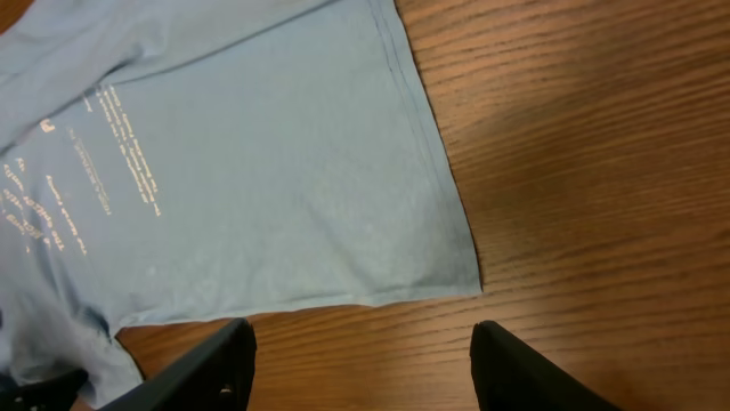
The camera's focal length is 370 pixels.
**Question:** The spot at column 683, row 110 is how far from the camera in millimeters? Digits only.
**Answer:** 194

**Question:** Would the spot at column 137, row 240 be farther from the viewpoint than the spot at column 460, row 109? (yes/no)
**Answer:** yes

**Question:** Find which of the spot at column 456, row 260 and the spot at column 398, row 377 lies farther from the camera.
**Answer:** spot at column 398, row 377

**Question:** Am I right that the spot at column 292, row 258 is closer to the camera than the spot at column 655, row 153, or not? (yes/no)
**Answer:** no

